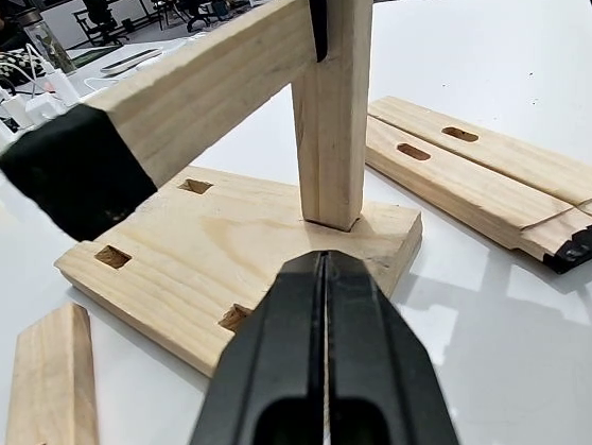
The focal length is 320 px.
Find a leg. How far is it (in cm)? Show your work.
Location: (331, 90)
Opposite edges: (293, 95), (367, 95)
Apparent size = 367 − 293 = 74 px
Actual size ≈ 3.4 cm
Distance from the camera = focal length × actual size ÷ apparent size = 320 × 3.4 ÷ 74 = 14.7 cm
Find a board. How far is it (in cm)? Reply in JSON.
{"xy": [188, 266], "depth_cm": 19.8}
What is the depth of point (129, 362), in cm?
18.9
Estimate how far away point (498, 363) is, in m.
0.143
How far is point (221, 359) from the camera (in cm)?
6.2
